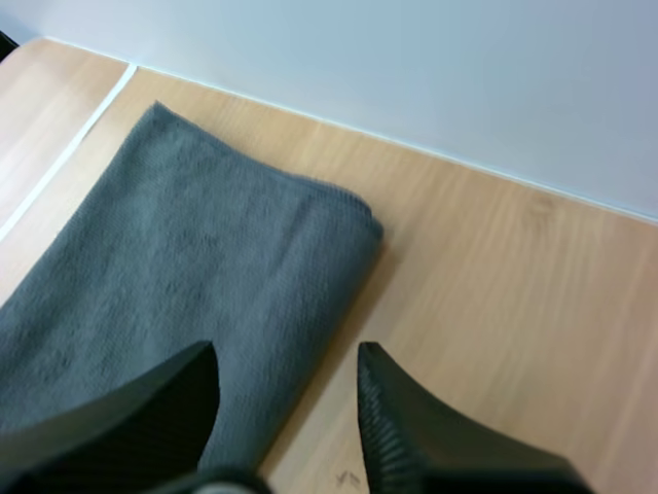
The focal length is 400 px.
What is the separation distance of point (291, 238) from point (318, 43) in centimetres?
8.8

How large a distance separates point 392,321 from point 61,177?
28.6cm

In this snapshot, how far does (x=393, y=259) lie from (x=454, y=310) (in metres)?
0.037

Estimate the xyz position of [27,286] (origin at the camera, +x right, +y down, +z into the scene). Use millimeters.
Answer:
(-183, 22, 236)

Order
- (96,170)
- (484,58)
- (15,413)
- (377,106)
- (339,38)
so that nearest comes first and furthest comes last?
(484,58), (339,38), (377,106), (15,413), (96,170)

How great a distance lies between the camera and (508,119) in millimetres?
151

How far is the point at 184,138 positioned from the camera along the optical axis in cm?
24.9

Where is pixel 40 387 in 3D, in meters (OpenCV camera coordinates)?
(-0.161, 0.076, 0.217)

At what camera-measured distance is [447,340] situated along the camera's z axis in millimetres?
165

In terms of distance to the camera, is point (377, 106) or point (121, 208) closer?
point (377, 106)

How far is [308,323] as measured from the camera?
0.569ft

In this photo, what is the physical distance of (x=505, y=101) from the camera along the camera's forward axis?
0.469 feet

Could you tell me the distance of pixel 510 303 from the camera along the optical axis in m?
0.162

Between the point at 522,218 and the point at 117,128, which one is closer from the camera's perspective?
the point at 522,218

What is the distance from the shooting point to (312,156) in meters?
0.228

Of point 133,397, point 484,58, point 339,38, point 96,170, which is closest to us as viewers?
point 133,397

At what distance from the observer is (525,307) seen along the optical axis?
0.160 m

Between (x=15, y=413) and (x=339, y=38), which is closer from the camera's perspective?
(x=339, y=38)

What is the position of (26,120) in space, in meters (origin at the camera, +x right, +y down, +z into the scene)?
(-0.281, -0.119, 0.361)

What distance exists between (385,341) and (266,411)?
0.191ft

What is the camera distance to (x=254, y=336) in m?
0.186

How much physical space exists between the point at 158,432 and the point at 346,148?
17.6 cm

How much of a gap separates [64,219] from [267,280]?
0.621 ft
